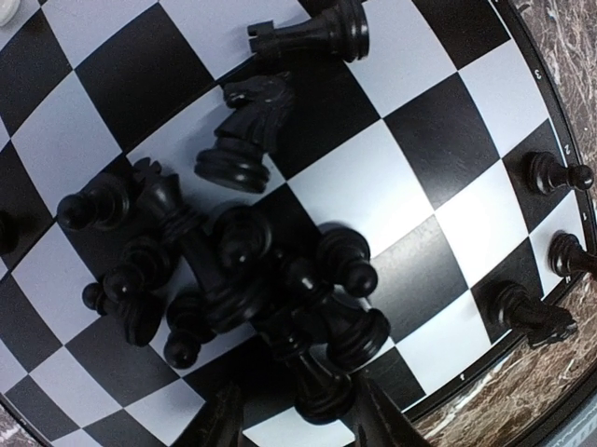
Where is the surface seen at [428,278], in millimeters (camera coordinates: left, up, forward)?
(-43, -17, 92)

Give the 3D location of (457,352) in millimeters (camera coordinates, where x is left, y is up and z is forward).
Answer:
(-61, -47, 100)

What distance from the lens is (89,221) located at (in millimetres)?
63

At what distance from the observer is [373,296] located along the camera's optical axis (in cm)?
9.2

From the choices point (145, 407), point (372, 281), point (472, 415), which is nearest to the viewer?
point (372, 281)

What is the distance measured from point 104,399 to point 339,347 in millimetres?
89

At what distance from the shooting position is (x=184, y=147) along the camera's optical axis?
0.08 metres

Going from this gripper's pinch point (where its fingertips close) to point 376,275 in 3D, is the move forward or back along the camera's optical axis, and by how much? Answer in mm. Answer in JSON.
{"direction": "back", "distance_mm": 26}

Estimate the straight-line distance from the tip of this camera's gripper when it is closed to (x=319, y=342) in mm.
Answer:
23

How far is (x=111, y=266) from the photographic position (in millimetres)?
83

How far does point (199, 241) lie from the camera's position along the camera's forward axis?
0.238 feet

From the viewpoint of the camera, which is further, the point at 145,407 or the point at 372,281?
the point at 145,407

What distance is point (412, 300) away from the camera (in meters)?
0.09

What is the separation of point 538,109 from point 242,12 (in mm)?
104

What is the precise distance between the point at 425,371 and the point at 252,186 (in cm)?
8.9

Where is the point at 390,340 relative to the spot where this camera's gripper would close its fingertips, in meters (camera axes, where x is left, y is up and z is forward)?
(-0.030, 0.017, 0.003)

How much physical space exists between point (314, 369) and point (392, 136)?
0.07 metres

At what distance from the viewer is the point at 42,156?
0.07 metres

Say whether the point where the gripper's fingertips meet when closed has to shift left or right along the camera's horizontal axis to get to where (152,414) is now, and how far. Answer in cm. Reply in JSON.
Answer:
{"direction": "left", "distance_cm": 5.3}

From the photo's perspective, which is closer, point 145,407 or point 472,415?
point 145,407

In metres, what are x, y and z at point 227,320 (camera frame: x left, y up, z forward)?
(0.014, -0.022, 0.070)

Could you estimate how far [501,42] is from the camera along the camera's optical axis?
80 millimetres

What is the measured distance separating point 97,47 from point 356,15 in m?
0.07

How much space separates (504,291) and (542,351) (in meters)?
0.09

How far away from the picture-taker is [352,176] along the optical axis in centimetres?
8.4

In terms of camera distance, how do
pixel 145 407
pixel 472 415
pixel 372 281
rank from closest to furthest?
pixel 372 281
pixel 145 407
pixel 472 415
